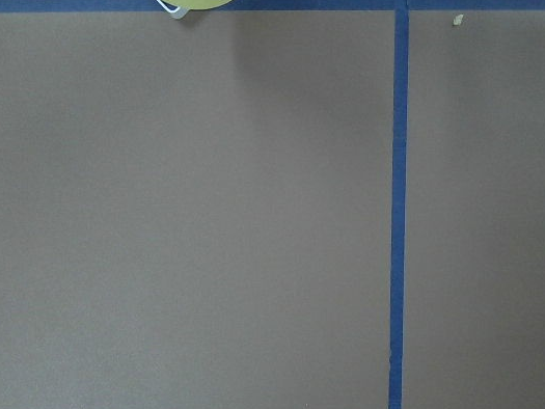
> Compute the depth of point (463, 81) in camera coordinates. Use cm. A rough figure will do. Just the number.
34
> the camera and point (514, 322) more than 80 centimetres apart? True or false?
false
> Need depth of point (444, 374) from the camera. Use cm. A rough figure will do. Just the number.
36
